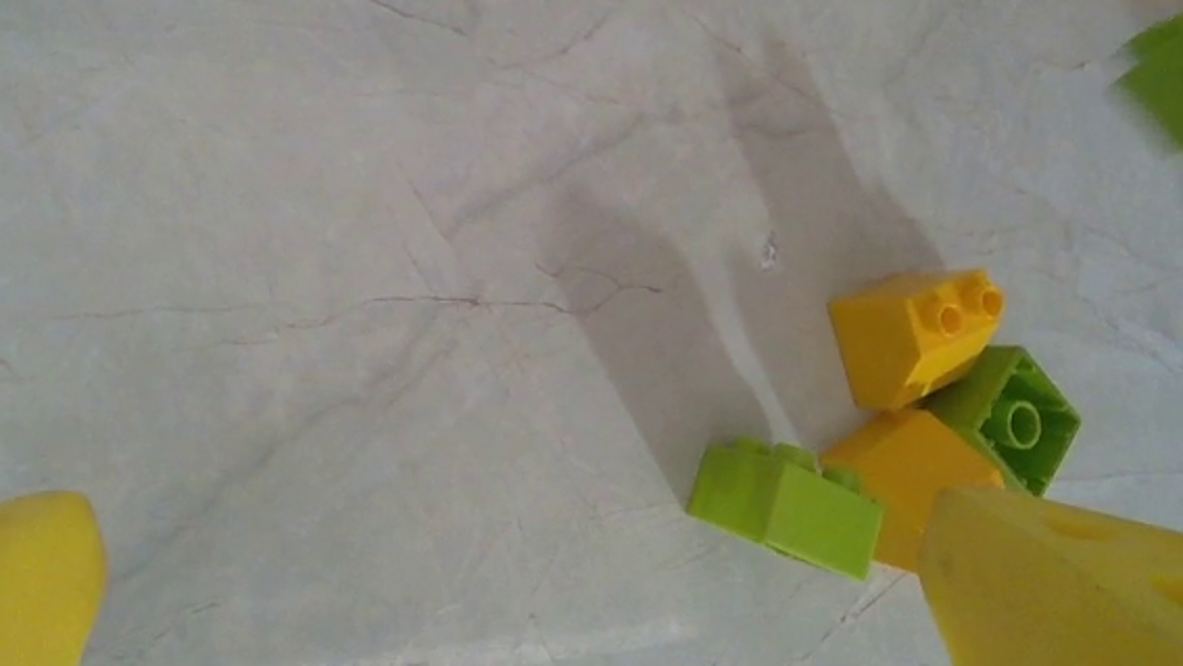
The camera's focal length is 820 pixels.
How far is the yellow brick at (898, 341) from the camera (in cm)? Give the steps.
Physical span: about 4.4 cm
Opposite edges: (843, 362), (1001, 304)
Span in pixels = sqrt((1001 - 843)^2 + (362 - 304)^2) = 168 px
Distance from the camera = focal length * physical span / span in pixels = 820 * 4.4 / 168 = 21.5 cm
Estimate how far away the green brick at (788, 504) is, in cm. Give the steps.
Physical span: about 2.4 cm
Opposite edges: (773, 548), (807, 452)
Span in pixels = sqrt((807 - 773)^2 + (548 - 452)^2) = 102 px
Distance from the camera = focal length * physical span / span in pixels = 820 * 2.4 / 102 = 19.3 cm
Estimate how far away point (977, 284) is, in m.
0.215
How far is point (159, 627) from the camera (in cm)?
16.5
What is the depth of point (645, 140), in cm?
22.2
